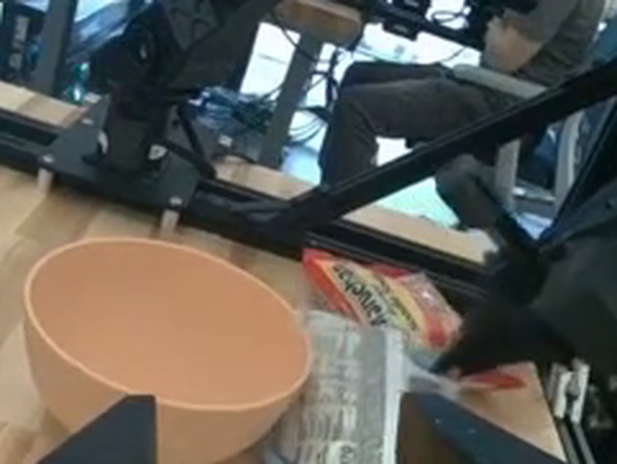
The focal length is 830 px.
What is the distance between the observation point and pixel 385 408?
0.45 m

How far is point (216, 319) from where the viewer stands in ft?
1.54

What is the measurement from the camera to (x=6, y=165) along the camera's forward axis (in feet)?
2.21

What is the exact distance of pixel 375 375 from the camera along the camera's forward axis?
1.518 ft

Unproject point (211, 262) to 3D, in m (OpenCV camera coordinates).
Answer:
(-0.057, 0.018, 0.474)

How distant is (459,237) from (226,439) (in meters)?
0.49

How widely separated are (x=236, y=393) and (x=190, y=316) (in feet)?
0.18

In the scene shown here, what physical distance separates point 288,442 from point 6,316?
19.1 cm

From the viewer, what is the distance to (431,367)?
1.618ft

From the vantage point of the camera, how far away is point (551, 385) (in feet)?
2.05

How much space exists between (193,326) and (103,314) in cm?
5.2

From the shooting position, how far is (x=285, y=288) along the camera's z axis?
643 millimetres

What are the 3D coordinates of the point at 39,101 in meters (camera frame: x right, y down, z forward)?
(-0.272, -0.131, 0.819)

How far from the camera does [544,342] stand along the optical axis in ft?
1.56

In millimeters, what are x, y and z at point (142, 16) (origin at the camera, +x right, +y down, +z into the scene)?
(-129, -164, 634)

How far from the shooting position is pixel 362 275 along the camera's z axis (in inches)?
24.22
